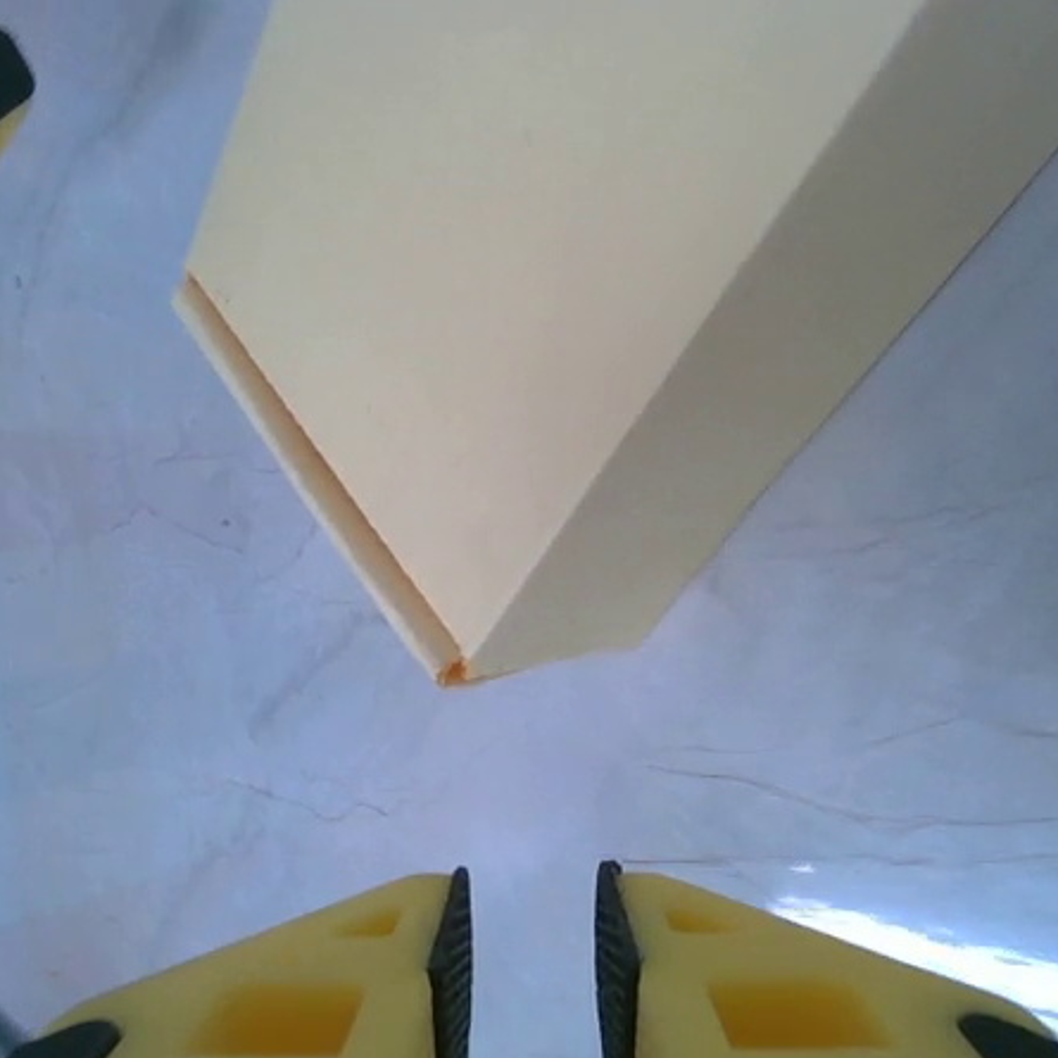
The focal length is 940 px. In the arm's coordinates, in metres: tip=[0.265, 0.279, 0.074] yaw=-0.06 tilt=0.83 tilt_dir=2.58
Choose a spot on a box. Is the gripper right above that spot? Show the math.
Box: at (545, 267)
Where the gripper would land: (839, 767)
Error right in the picture ≈ -0.017 m
Error up in the picture ≈ 0.069 m
Picture right, in the arm's axes = (cos(yaw), sin(yaw)) = (cos(-0.06), sin(-0.06)) = (0.998, -0.060)
Picture up, in the arm's axes = (-sin(yaw), cos(yaw)) = (0.060, 0.998)
Move = error right × picture right + error up × picture up = -0.017 × (0.998, -0.060) + 0.069 × (0.060, 0.998) = (-0.013, 0.070) m
Target = tip + move = (0.265, 0.279) + (-0.013, 0.070) = (0.252, 0.349) m
Distance to move = √((-0.013)² + 0.070²) = 0.071 m
Lined up (within 0.02 m)? 0.071 ≥ 0.02, so no
